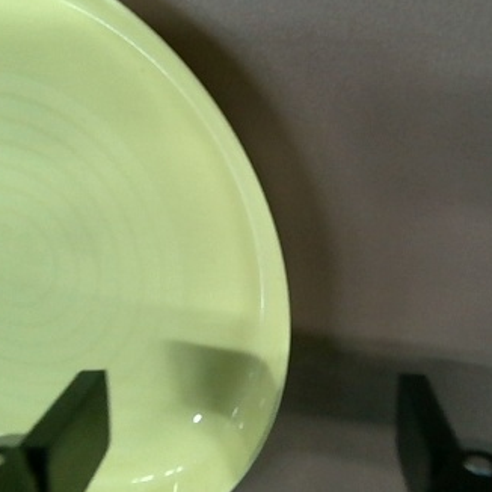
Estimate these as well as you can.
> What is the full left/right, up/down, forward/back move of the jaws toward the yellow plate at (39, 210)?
6.2 cm to the left; 5.1 cm up; 0.9 cm forward
